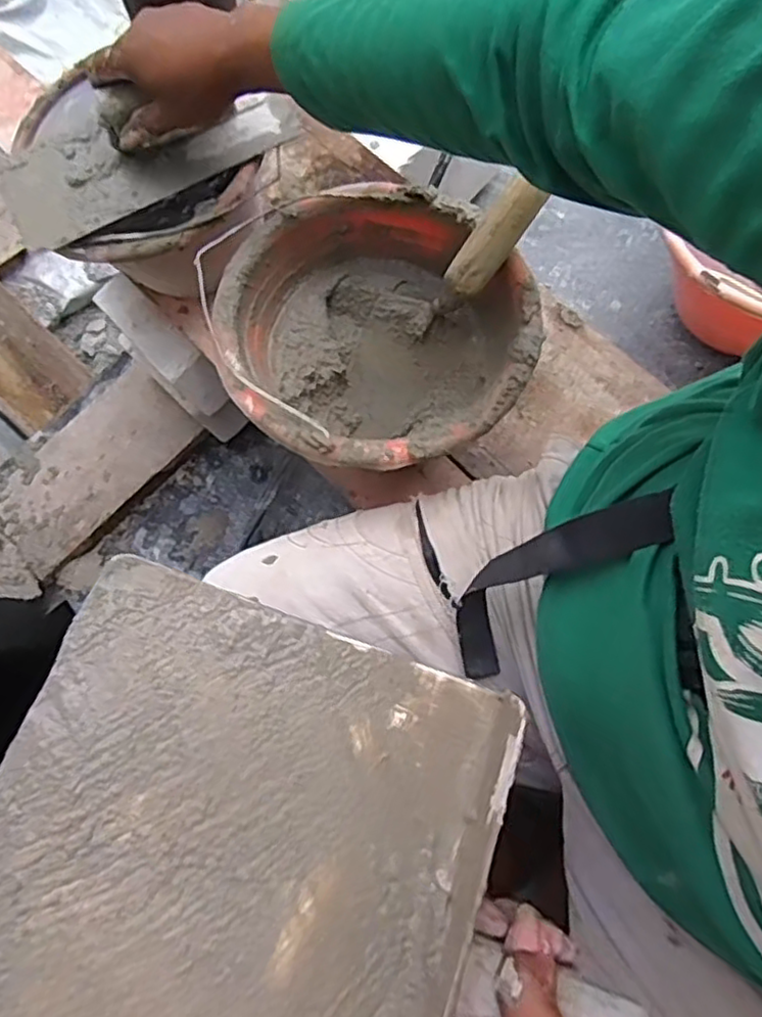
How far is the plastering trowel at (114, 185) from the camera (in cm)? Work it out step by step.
Edges: (16, 229), (289, 99)
True span ≈ 25.6 cm
Apparent span = √((289 - 16)² + (229 - 99)²) = 302 px
Focal length ≈ 670 px
Depth = focal length × true span / apparent span = 670 × 25.6 / 302 = 56.8 cm
